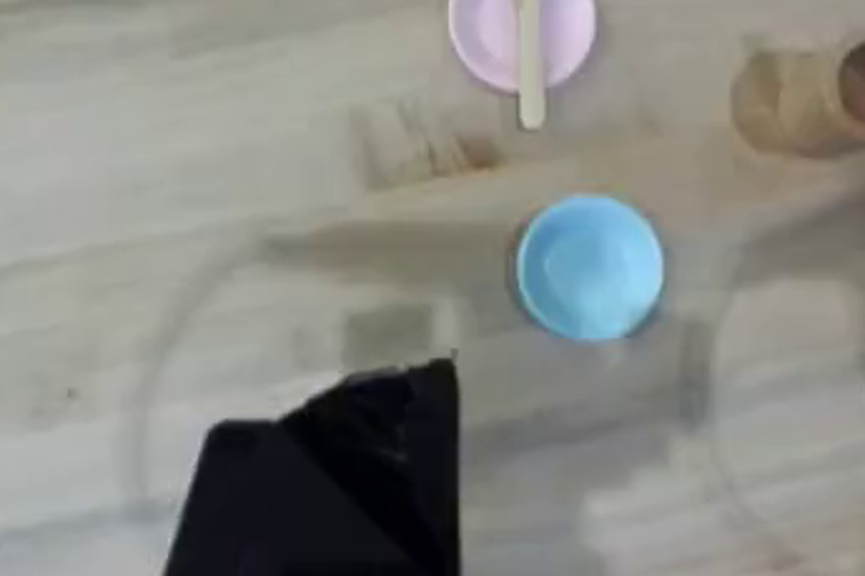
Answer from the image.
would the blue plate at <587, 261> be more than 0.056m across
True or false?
true
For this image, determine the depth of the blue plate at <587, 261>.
49.1cm, roughly.
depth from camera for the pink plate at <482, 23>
Around 48.7cm.
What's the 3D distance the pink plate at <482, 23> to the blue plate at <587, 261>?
Estimated: 13.9cm.
